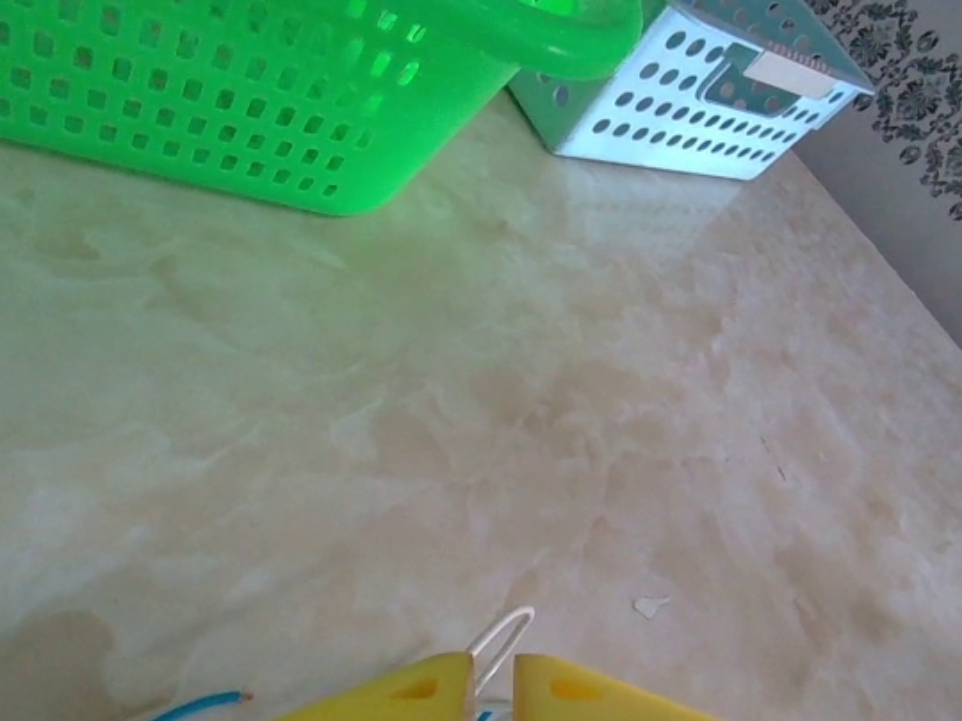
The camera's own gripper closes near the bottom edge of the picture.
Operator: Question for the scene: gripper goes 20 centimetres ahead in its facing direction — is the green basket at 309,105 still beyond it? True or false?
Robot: false
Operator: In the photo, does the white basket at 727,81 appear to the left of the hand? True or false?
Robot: false
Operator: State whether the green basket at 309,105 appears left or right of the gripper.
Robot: left
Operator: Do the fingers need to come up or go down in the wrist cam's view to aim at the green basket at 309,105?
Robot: up
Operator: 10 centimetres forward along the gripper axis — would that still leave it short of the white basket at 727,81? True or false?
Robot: true
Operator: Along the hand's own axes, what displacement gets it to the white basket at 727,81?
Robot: right 10.7 centimetres / up 7.7 centimetres / forward 29.0 centimetres
